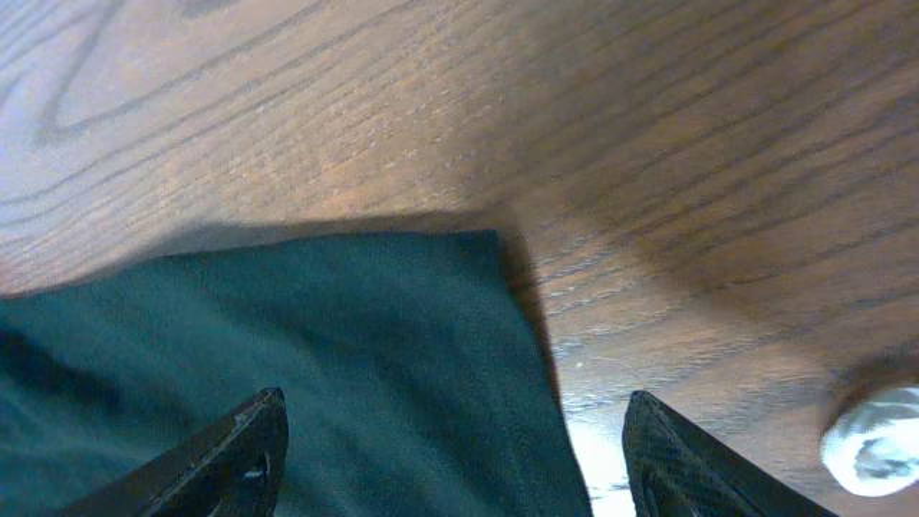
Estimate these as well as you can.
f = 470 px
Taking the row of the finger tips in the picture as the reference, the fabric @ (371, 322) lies above it.
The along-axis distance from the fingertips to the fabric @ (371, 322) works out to 7.5 cm.
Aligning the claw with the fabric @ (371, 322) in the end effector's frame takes 3.1 cm to the left and 2.3 cm down.
